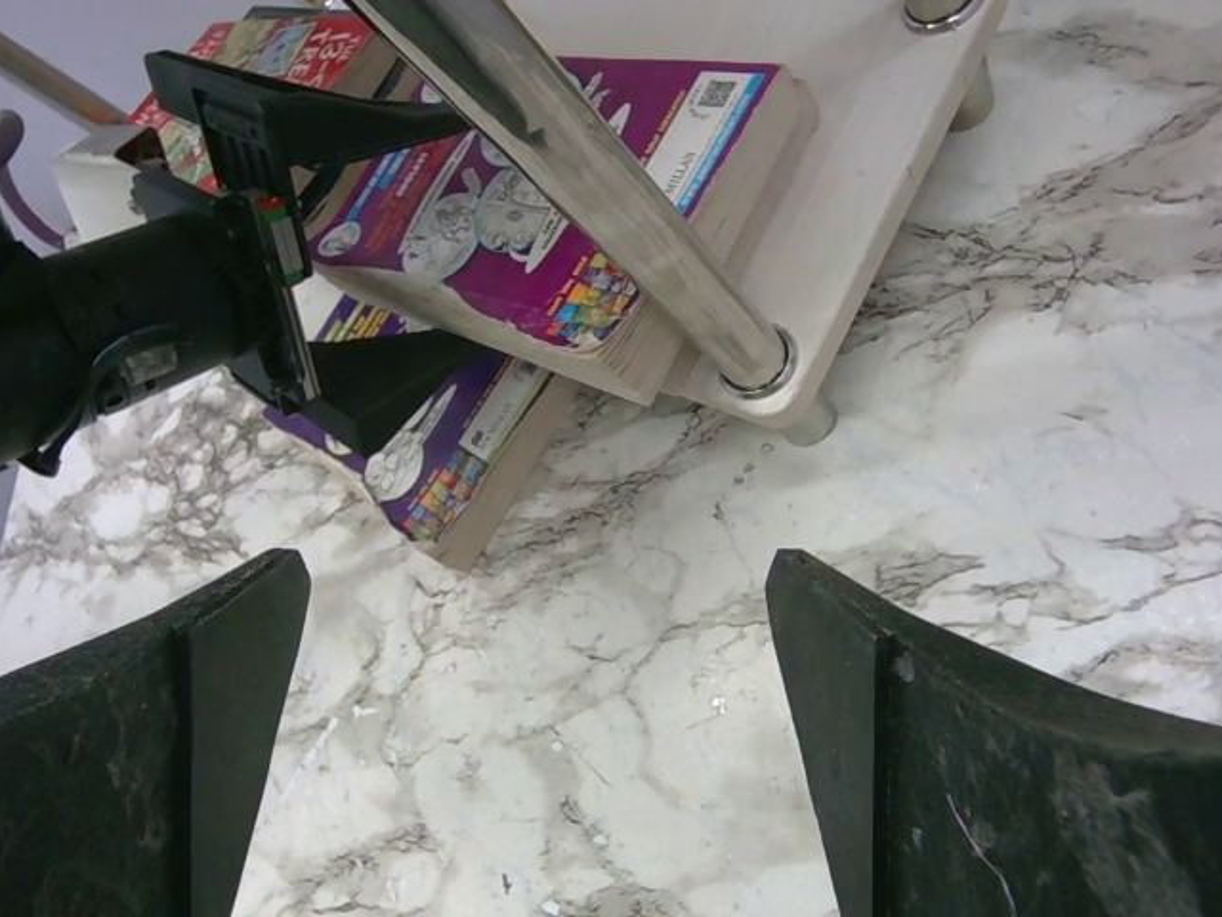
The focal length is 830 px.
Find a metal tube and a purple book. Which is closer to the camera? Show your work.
Metal tube: at (459, 39), depth: about 17.0 cm
Purple book: at (447, 220), depth: about 35.3 cm
Comparison: 17.0 < 35.3
Closer to the camera: metal tube
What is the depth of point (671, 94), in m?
0.31
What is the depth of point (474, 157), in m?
0.36
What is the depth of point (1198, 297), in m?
0.30
